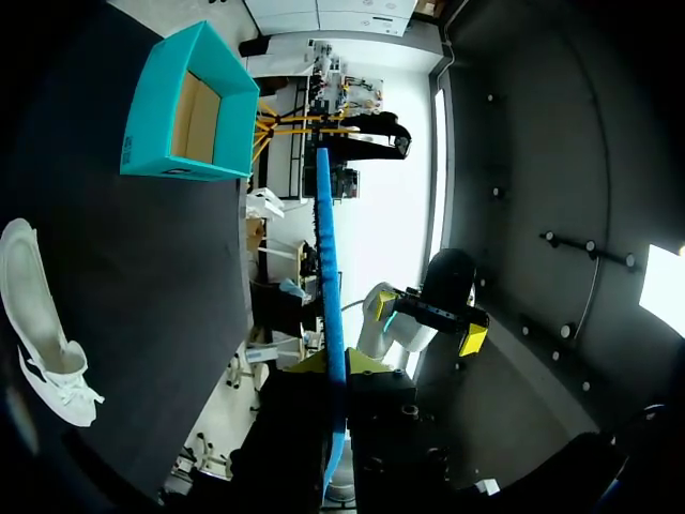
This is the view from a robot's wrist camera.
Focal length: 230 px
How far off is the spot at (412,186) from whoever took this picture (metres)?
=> 2.99 m
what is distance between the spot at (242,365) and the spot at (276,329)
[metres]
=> 0.87 m
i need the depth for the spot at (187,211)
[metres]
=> 0.49 m
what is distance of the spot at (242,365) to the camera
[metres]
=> 2.51 m
